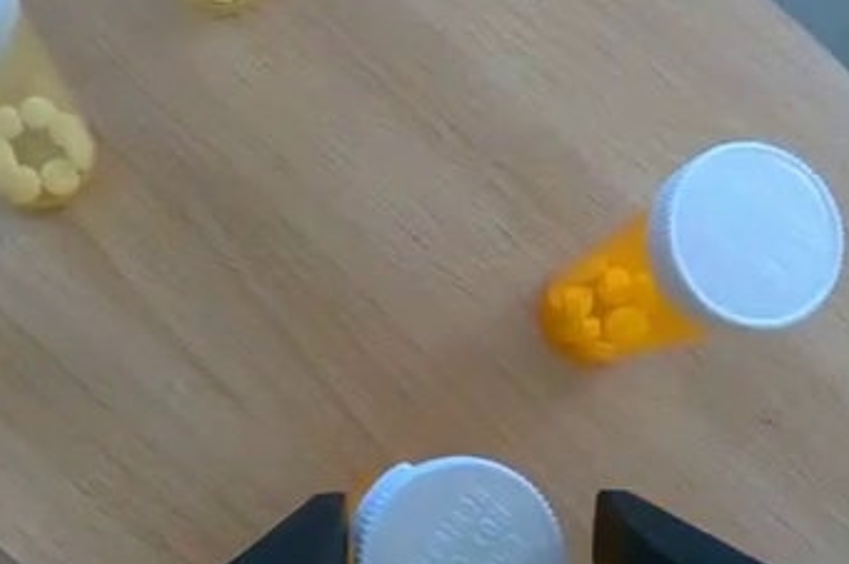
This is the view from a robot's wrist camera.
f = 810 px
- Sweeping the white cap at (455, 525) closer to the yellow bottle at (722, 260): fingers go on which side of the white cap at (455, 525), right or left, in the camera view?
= left
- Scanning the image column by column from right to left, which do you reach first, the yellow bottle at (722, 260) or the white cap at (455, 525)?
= the yellow bottle
